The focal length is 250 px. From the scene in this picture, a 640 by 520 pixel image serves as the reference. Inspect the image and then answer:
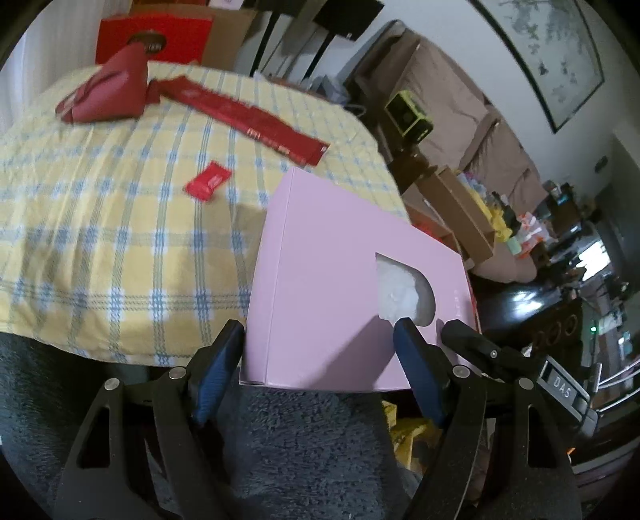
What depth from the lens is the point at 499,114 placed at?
0.948 meters

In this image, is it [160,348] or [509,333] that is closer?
[160,348]

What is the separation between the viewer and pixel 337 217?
130 mm

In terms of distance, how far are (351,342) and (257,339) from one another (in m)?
0.042

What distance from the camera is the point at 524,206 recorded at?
1.387m

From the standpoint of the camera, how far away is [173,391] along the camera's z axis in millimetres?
61

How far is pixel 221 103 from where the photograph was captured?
0.244 m

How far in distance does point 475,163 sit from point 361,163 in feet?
3.856

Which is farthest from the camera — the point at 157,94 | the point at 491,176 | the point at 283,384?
the point at 491,176

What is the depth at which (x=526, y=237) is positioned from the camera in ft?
3.524

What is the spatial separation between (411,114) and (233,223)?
55.8cm

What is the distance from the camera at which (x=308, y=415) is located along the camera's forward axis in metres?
0.142

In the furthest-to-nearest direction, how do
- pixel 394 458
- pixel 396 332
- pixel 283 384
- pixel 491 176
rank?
1. pixel 491 176
2. pixel 394 458
3. pixel 396 332
4. pixel 283 384

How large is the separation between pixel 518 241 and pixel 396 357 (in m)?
1.540

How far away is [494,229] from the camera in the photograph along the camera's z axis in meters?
0.867

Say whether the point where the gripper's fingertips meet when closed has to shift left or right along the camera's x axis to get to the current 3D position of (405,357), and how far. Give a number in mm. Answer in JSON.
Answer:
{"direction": "right", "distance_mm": 39}

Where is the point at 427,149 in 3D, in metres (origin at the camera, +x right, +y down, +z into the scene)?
(0.445, -0.441, 0.871)

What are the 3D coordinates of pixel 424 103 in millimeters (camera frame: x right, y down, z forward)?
(409, -592, 754)

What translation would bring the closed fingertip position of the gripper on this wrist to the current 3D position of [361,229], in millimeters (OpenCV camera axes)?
(25, -50, 6)

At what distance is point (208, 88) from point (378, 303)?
13.30 inches

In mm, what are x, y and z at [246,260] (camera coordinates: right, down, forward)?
(-52, 2, 174)

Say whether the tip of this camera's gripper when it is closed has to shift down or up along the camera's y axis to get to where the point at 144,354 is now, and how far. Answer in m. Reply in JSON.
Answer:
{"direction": "down", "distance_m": 0.021}

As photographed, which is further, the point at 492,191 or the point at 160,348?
the point at 492,191

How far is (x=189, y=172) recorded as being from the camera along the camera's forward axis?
0.615ft

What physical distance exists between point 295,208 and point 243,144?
0.170 metres

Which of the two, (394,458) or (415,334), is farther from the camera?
(394,458)

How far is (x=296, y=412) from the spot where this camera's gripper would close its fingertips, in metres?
0.071
